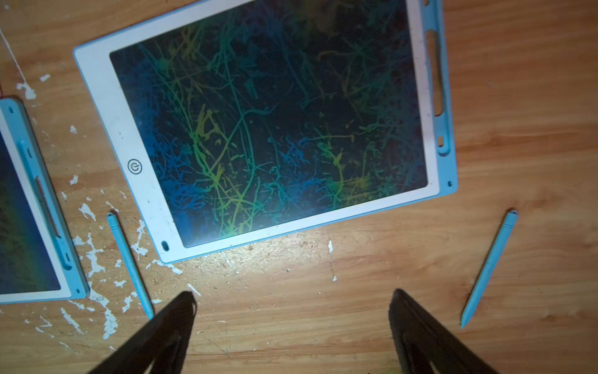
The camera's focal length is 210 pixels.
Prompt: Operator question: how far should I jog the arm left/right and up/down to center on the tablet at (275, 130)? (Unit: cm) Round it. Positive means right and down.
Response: (-2, -5)

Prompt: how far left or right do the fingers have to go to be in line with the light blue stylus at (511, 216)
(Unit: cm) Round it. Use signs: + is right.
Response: 19

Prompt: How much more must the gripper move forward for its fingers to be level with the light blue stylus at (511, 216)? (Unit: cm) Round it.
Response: 9

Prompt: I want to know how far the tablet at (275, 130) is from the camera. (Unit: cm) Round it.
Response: 18

